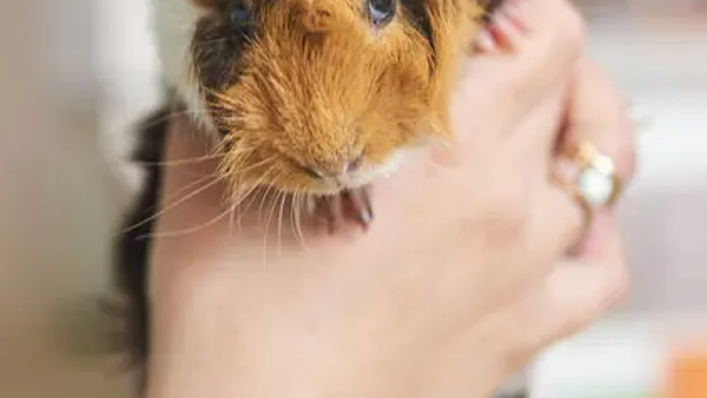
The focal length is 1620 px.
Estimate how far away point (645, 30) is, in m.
0.557
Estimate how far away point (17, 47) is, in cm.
54.0
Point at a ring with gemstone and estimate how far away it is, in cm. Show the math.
Pixel: (592, 179)
Endpoints: (577, 144), (605, 208)
Apparent size = √((605 − 577)² + (208 − 144)²) = 70 px
Physical size ≈ 1.6 cm
Depth = focal length × physical size / apparent size = 1620 × 1.6 / 70 = 37.0 cm
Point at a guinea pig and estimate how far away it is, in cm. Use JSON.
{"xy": [318, 0], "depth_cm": 30.1}
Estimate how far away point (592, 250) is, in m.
0.389
